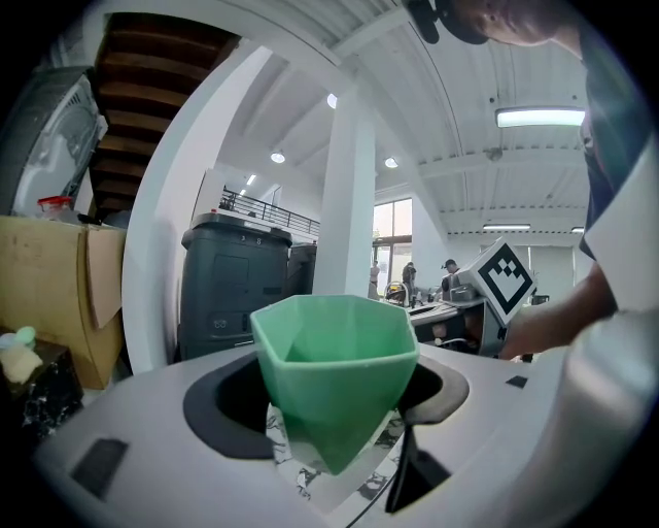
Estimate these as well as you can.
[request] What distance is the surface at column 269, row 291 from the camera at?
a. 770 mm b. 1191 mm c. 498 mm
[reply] a
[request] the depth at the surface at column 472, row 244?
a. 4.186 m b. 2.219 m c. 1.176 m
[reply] a
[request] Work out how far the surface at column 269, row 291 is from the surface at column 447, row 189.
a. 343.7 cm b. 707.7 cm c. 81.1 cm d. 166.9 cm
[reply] a
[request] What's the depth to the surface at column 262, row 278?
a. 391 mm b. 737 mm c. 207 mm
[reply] b
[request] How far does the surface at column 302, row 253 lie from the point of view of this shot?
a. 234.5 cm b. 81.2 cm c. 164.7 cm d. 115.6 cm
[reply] d
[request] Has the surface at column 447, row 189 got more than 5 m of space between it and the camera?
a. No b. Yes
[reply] a
